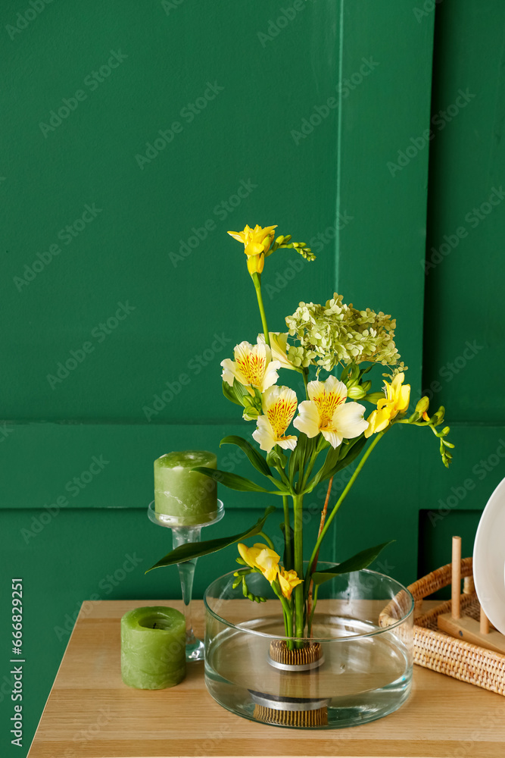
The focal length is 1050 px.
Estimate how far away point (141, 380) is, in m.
1.327
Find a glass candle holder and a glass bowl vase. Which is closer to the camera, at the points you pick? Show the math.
Glass candle holder: at (185, 568), depth ≈ 117.0 cm
Glass bowl vase: at (339, 643), depth ≈ 105.5 cm
Depths: 105.5 < 117.0
Closer: glass bowl vase
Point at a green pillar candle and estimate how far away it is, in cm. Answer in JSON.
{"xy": [153, 647], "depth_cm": 109.4}
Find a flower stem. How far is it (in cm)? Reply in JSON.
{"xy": [297, 563], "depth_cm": 109.1}
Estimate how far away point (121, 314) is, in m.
1.318
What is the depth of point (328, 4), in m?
1.277
